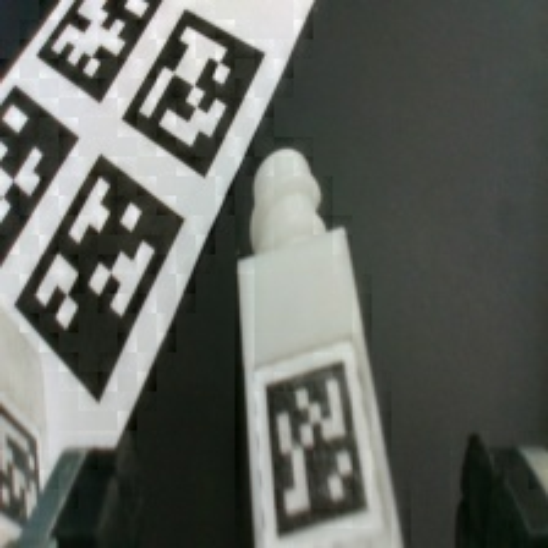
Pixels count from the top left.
Subtracting the depth of pixel x=380, y=182 from that of pixel x=201, y=111 gives 2.3 centimetres.
The distance from the camera to pixel x=439, y=182 is 14.4 centimetres.
Weighing pixel x=529, y=50 against pixel x=373, y=267 for camera distance, the nearer is pixel x=373, y=267.
Seen from the camera, of pixel x=363, y=431 and pixel x=397, y=140 the further one is pixel x=397, y=140.
